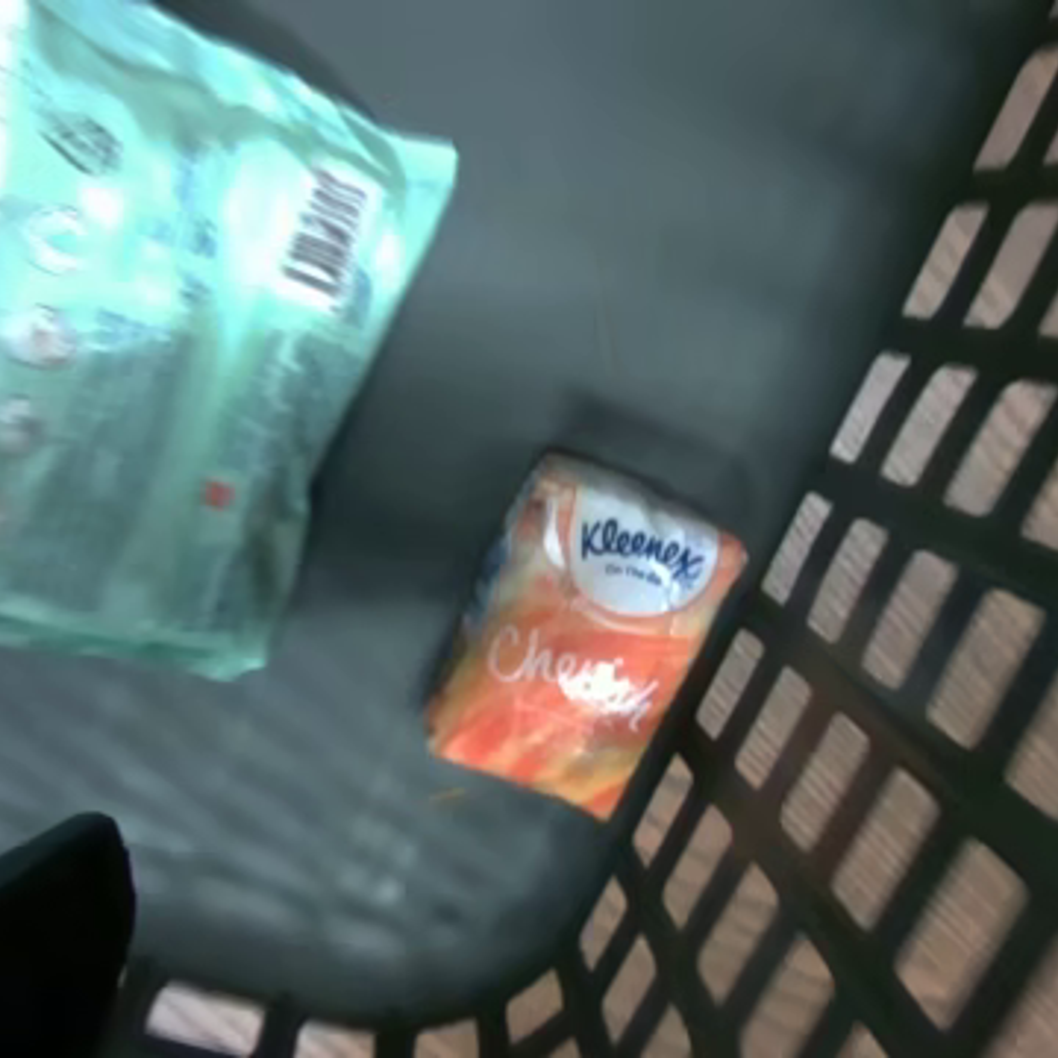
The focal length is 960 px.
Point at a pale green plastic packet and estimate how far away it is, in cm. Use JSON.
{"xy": [218, 210], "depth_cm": 18.1}
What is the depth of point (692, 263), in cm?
22.8
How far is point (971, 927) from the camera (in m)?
0.14
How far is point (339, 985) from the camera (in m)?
0.25
